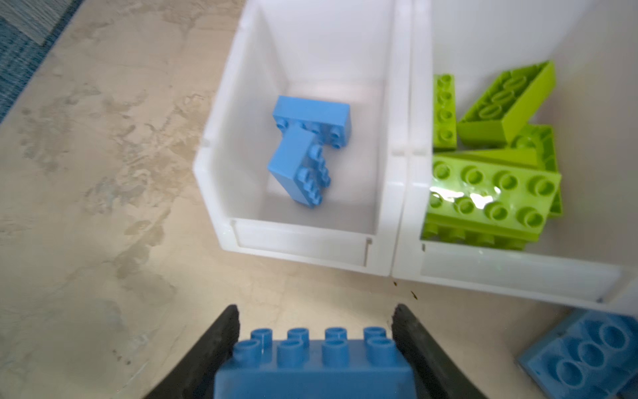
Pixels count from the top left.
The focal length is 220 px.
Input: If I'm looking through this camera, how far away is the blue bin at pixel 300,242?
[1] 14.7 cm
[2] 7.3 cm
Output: [1] 14.7 cm
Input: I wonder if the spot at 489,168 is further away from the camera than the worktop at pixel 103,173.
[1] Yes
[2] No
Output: [2] No
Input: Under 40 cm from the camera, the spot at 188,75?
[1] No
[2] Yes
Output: [2] Yes
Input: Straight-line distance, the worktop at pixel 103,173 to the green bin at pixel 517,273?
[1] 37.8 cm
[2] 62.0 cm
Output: [1] 37.8 cm
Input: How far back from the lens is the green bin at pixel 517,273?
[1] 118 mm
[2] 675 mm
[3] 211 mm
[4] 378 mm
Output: [1] 118 mm
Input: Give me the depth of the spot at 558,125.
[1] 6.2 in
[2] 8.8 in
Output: [1] 6.2 in
